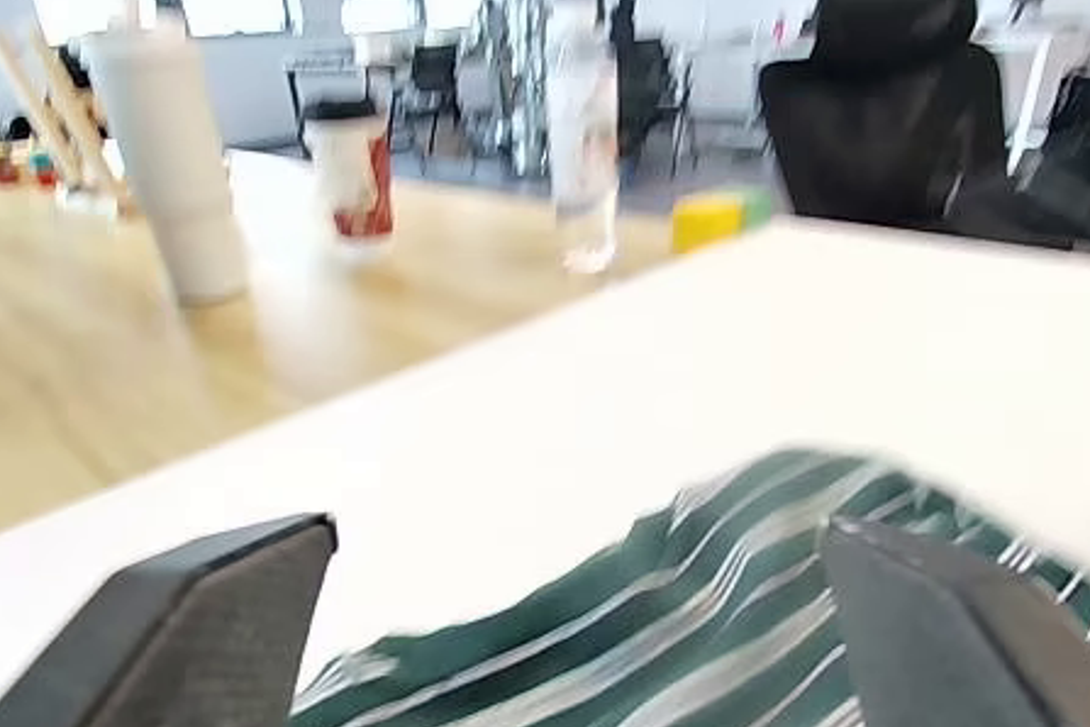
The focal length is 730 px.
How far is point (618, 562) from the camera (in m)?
0.298
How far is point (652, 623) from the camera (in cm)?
26.9
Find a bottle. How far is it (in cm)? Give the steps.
Position in the image: (581, 69)
Endpoints: (549, 141), (615, 141)
Size in the image = 615 - 549 = 66 px
Actual size ~ 5.8 cm
Distance from the camera = focal length * actual size / size in the image = 730 * 5.8 / 66 = 64.2 cm
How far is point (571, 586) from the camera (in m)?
0.288
